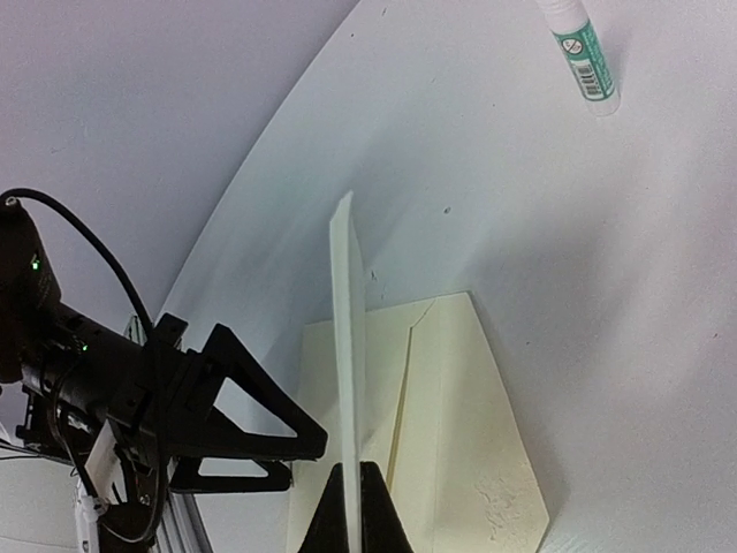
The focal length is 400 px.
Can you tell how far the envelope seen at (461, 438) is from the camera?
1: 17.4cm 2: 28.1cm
1
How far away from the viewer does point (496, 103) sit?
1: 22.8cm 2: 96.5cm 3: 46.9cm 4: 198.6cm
1
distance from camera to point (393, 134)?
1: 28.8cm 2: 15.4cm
1
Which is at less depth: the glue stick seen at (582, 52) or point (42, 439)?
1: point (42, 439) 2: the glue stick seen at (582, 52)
2
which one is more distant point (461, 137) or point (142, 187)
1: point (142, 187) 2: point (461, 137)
1
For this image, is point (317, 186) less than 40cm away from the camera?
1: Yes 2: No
1
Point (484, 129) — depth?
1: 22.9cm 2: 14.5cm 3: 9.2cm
1
